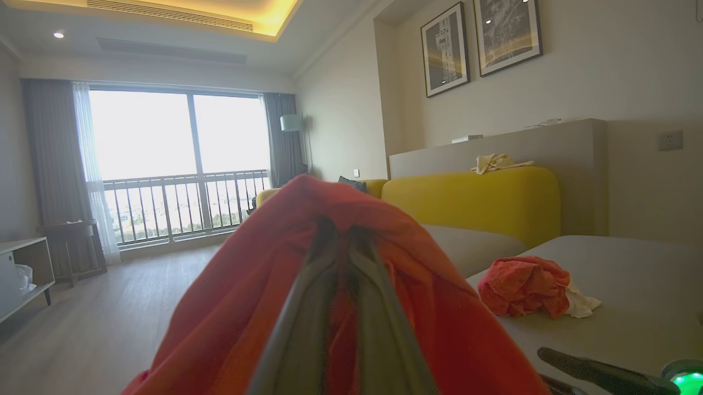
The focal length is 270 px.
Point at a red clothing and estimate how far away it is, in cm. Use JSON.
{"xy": [523, 284], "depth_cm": 51.0}
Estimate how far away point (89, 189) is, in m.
2.628
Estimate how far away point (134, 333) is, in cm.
137.0
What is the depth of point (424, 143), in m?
2.490
